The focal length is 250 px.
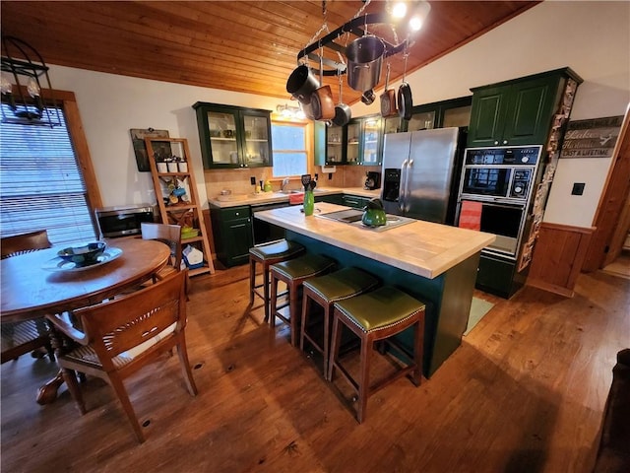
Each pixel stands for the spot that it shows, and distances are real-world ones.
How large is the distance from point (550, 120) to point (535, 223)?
1.00m

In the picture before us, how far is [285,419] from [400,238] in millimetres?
1267

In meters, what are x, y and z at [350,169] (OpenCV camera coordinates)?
(0.67, -1.25, 4.76)

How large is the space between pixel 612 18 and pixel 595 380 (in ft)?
9.68

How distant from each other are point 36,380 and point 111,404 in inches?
26.7

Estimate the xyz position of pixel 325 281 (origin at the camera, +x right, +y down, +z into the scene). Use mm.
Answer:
(69, 298, 1688)

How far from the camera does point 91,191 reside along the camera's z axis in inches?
108

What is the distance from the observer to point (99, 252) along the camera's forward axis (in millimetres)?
1658

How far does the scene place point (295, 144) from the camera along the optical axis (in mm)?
4297

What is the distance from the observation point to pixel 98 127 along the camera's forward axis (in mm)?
2701

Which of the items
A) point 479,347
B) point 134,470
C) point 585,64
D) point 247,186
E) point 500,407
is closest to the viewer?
point 134,470

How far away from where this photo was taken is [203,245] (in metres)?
3.31

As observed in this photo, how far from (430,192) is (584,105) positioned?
4.97ft

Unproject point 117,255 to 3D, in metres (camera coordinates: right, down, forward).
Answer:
(-1.32, 0.13, 1.70)

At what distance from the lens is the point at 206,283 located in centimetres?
306

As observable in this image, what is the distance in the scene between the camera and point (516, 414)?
1477mm

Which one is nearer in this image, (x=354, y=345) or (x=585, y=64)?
(x=354, y=345)

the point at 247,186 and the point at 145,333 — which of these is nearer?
the point at 145,333

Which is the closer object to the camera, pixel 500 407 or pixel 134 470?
pixel 134 470

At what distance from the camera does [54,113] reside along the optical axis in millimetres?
2461

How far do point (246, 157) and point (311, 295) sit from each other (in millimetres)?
2515

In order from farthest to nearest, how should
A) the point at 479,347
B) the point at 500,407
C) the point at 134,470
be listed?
1. the point at 479,347
2. the point at 500,407
3. the point at 134,470

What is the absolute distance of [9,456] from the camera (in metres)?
1.29
